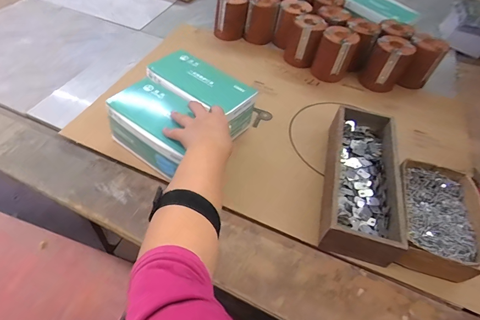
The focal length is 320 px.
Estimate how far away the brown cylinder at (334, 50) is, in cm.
74.2
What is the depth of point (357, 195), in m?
0.50
